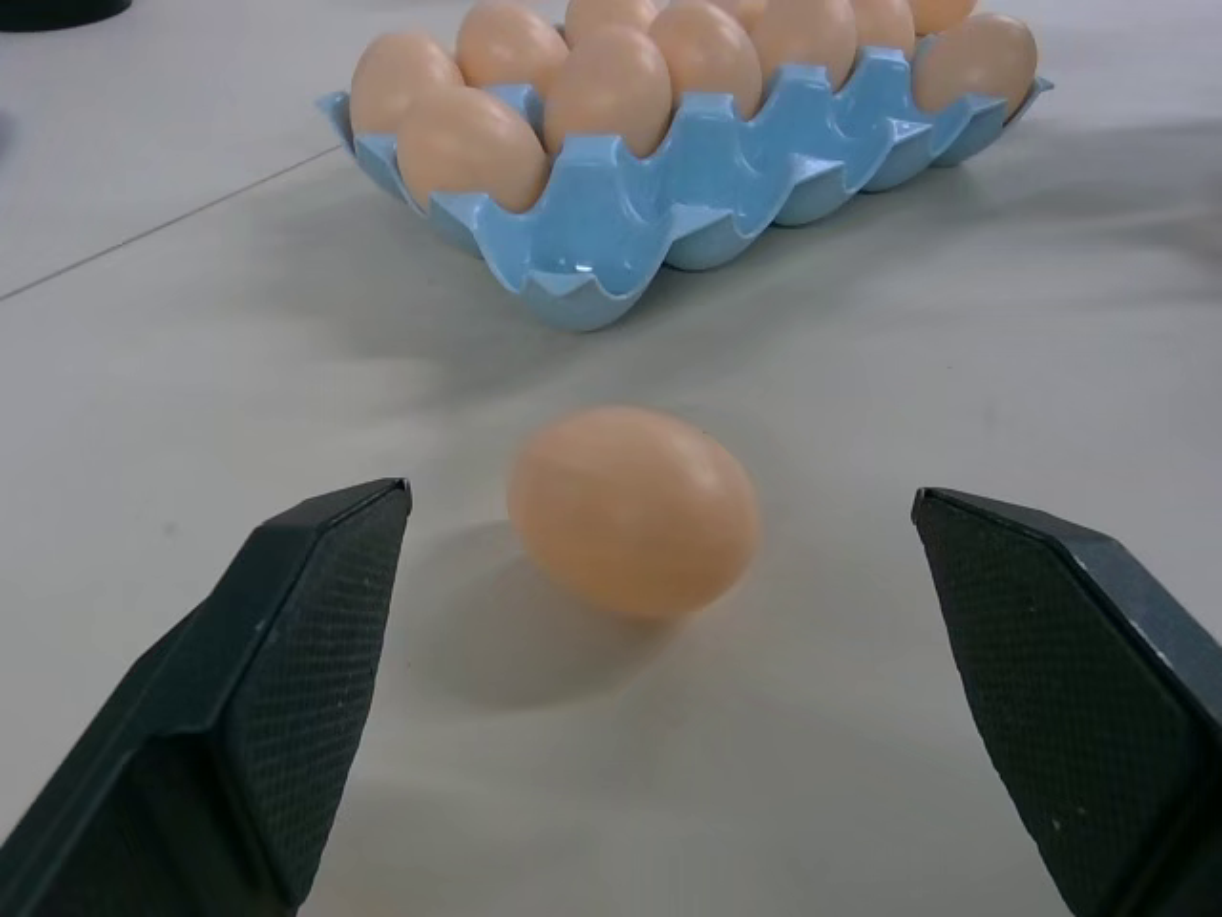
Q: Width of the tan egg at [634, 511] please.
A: 1.8 inches.
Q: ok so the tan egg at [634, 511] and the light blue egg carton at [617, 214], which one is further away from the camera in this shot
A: The light blue egg carton.
